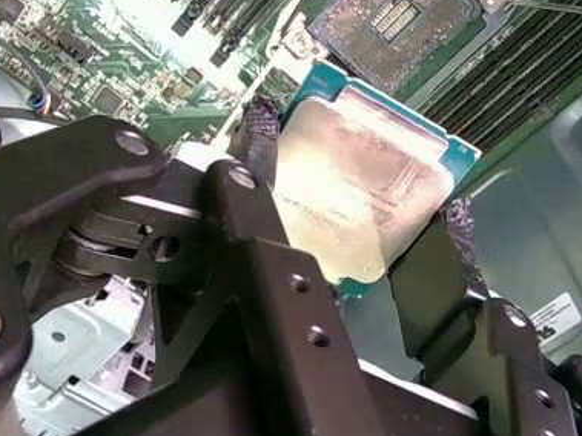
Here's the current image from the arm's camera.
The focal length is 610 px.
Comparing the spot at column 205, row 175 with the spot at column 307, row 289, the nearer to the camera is the spot at column 307, row 289.
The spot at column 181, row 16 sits 26.9 centimeters from the camera.
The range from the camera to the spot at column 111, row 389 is 29.7 centimeters.
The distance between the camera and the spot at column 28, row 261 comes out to 8.4 centimeters.
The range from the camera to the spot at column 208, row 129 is 30.5 centimeters.
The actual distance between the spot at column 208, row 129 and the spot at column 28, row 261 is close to 22.6 centimeters.
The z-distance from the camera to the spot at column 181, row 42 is 28.2 centimeters.
